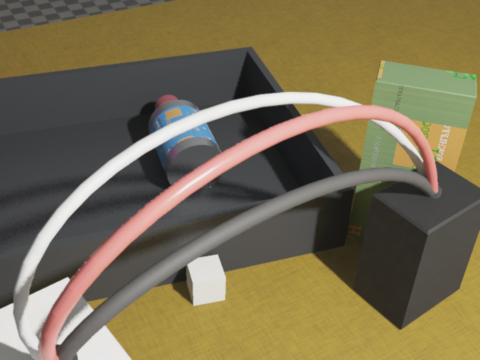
Which is the more faraway one, the cube at (205, 280) or the bottle at (184, 145)?
The bottle.

Camera-to-spot at pixel (16, 178) range? A rough figure will do.
0.76 m.

distance camera the spot at pixel (93, 221)
A rough figure will do.
0.71 m.

Which one is deeper in the image, the spot at pixel (446, 302) or the spot at pixel (106, 151)?
The spot at pixel (106, 151).

depth from camera for the spot at pixel (181, 257)
A rough figure will do.
0.37 m.

Need to know the nearer one: the spot at pixel (235, 84) or the spot at pixel (368, 202).
The spot at pixel (368, 202).

how far the spot at pixel (446, 302) from the cube at (205, 280)
A rough figure will do.
0.23 m.

